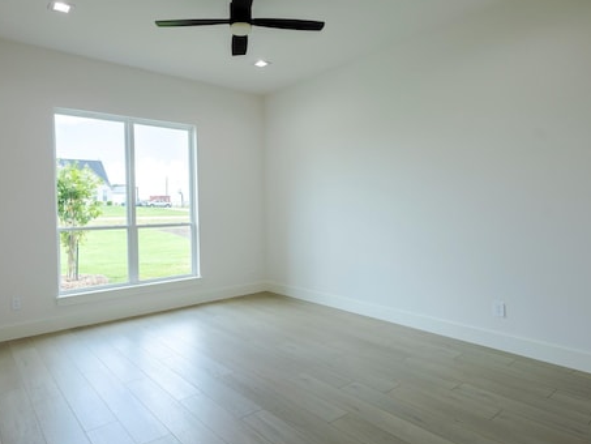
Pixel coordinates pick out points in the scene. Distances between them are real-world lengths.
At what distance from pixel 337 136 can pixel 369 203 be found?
935 mm

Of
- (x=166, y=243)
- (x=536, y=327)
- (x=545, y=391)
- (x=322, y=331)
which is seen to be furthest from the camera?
(x=166, y=243)

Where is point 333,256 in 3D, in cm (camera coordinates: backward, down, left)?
(-487, 42, -45)

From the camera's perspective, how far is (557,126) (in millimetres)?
3226

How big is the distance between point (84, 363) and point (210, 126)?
3270 mm

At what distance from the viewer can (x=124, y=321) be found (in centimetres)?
417

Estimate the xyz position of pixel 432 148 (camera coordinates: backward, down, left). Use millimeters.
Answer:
(-3937, -716, -1306)

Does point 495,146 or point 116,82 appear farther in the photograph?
point 116,82

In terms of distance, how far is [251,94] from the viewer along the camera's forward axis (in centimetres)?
558

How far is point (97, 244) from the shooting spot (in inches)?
166

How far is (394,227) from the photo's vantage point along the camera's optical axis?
13.9ft

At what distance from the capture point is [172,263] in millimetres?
4916

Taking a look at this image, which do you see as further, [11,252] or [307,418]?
[11,252]

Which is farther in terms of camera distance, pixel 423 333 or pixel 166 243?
pixel 166 243

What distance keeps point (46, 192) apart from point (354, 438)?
356 cm

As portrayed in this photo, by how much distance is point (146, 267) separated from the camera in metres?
4.63

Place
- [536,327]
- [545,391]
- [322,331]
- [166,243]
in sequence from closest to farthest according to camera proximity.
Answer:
[545,391], [536,327], [322,331], [166,243]

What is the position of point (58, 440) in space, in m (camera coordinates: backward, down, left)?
(-2.03, 1.20, 1.31)

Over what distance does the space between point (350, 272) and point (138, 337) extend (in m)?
2.45

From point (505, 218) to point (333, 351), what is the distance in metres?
1.84

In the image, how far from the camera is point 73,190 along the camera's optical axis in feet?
13.2

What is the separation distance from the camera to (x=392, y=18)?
3567mm

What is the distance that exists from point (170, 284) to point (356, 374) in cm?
268
